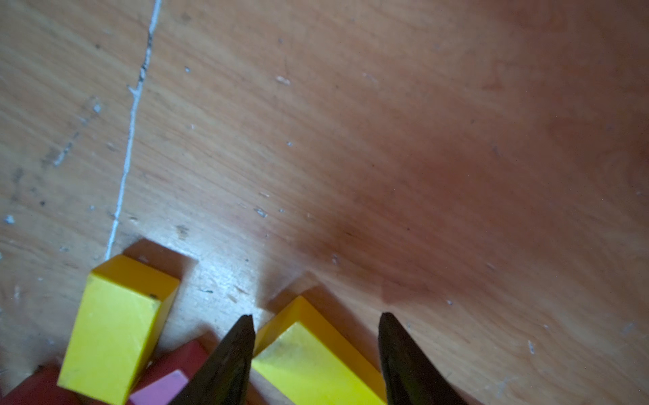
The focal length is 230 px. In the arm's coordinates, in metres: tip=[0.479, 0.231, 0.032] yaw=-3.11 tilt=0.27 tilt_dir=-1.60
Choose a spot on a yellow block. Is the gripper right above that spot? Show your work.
Yellow block: at (129, 293)
Spot straight below the gripper: (320, 326)
Gap right in the image: about -0.074 m
Gap up in the image: about 0.017 m
Image right, in the arm's axes = (cos(yaw), sin(yaw)) = (cos(-3.11), sin(-3.11)) = (-1.000, -0.032)
Image up, in the arm's axes = (-sin(yaw), cos(yaw)) = (0.032, -1.000)
Move = gap right * image right + gap up * image up = -0.074 * (-1.000, -0.032) + 0.017 * (0.032, -1.000) = (0.075, -0.015) m
New position = tip + move = (0.479, 0.231) + (0.075, -0.015) = (0.554, 0.216) m
Distance to move = sqrt(0.075^2 + (-0.015)^2) = 0.076 m
Lined up (within 0.02 m)? 0.076 >= 0.02, so no
